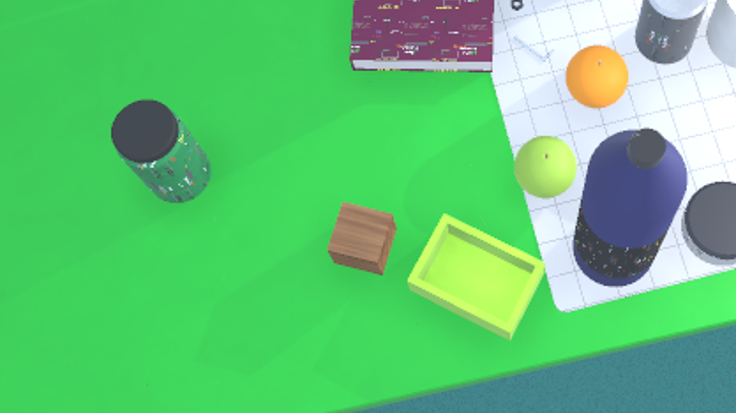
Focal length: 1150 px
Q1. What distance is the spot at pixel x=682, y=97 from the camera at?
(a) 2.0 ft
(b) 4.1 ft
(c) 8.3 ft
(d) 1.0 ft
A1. (b)

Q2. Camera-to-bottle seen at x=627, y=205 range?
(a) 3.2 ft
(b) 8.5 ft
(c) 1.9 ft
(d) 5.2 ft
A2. (a)

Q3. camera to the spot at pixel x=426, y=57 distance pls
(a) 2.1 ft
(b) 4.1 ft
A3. (b)

